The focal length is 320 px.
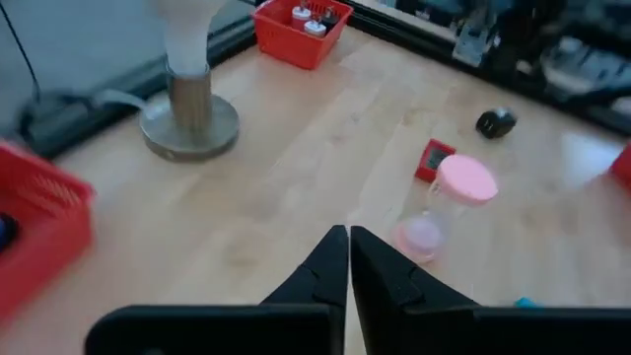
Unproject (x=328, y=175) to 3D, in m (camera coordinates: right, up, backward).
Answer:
(0.011, 0.006, -0.342)

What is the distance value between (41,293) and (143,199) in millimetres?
94

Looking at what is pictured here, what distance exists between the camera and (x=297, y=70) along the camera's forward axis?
18.46 inches

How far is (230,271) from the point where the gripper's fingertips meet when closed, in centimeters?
17.2

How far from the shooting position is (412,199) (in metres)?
0.343

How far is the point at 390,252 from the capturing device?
3.25 inches

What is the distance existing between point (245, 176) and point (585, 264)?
14.31 inches

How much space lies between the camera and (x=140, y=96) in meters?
0.341

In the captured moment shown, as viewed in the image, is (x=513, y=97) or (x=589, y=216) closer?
(x=589, y=216)

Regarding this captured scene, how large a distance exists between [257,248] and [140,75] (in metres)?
0.257

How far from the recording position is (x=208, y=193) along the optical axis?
29.7 centimetres

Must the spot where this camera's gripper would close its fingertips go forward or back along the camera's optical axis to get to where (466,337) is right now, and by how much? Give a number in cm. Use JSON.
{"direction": "back", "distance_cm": 7.2}

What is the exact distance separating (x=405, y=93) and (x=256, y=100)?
229mm

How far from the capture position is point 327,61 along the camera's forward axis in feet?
1.657

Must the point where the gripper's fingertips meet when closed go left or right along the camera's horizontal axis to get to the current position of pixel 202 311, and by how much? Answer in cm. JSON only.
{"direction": "left", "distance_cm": 2.3}

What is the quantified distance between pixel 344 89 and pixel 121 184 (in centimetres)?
30.8

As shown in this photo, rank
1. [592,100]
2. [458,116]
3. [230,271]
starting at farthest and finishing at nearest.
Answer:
[592,100], [458,116], [230,271]

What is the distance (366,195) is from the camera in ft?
1.093

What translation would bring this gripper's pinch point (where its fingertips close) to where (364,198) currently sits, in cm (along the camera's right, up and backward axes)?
(3.7, 0.1, -22.1)

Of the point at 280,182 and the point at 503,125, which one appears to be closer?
the point at 280,182

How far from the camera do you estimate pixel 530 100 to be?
21.75 inches

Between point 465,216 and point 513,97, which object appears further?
point 513,97

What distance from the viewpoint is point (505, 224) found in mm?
345

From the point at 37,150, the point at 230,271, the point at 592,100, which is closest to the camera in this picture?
the point at 230,271

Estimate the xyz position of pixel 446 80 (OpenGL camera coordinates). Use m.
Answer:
(0.218, 0.171, -0.542)

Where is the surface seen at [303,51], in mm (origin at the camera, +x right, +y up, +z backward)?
(-21, 183, -452)

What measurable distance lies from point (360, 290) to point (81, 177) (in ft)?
0.970
